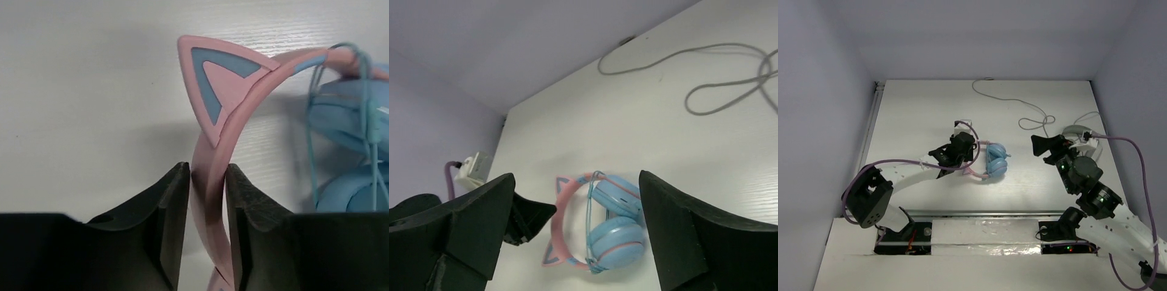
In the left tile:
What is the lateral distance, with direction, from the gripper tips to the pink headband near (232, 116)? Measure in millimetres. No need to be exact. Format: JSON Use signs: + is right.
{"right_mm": 13}
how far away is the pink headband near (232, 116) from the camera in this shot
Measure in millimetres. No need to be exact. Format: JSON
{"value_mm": 125}
